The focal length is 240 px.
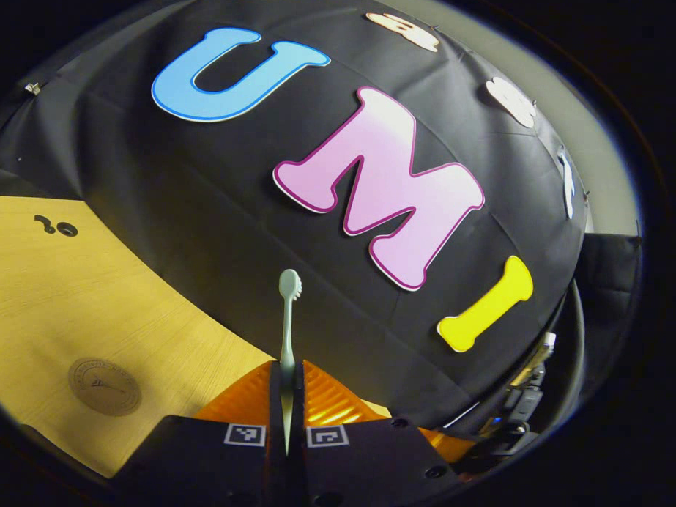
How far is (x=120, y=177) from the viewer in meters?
0.31

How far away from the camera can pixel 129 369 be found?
171 millimetres

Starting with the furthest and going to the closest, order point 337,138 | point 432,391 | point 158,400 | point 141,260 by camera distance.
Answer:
point 432,391 > point 141,260 > point 337,138 > point 158,400

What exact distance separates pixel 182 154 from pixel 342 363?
59.2cm

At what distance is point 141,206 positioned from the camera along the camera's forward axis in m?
0.34

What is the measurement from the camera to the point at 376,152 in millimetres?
373

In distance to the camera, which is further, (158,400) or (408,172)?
(408,172)

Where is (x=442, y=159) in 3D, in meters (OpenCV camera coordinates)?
(0.218, -0.208, 0.401)

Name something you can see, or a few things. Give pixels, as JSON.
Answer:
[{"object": "pale green toothbrush", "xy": [288, 313]}, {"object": "round brown coaster", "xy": [104, 387]}, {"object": "stand", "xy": [525, 401]}]

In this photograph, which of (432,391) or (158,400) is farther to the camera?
(432,391)

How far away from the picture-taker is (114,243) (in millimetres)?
356

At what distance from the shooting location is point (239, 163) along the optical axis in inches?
13.44

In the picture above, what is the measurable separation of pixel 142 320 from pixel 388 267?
450 millimetres

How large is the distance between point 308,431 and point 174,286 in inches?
19.77

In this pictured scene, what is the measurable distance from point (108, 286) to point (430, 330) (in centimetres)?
66.7

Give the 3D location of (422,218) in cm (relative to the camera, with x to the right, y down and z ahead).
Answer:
(16.2, -7.3, 41.8)

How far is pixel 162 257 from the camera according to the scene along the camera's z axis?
1.271ft

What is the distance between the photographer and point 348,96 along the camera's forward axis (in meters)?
0.34
